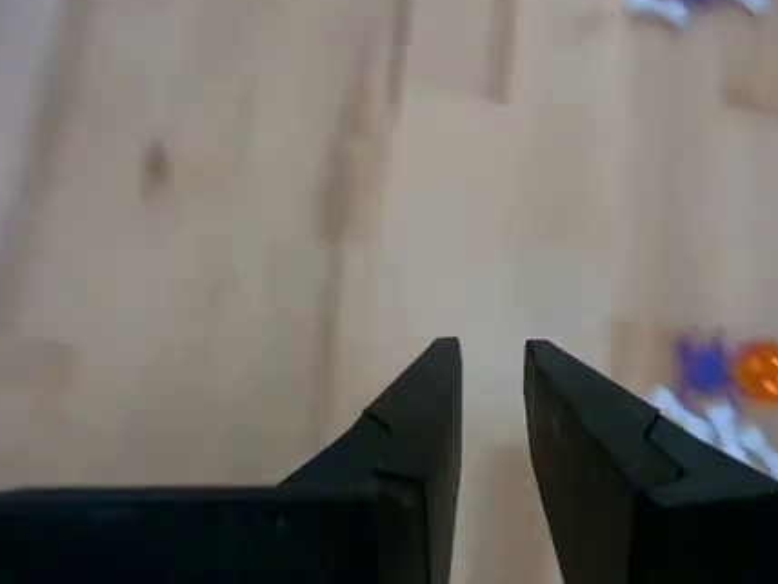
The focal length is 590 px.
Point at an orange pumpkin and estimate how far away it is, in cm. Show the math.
Pixel: (769, 366)
Edge pixels: (768, 341), (768, 401)
Span in pixels = 401 - 341 = 60 px
Actual span ≈ 2.2 cm
Depth = focal length · actual span / span in pixels = 590 · 2.2 / 60 = 21.6 cm
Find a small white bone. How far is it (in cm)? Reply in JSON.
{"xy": [648, 4], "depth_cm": 24.4}
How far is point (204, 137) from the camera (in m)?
0.22
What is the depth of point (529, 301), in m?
0.22
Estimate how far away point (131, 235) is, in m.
0.21
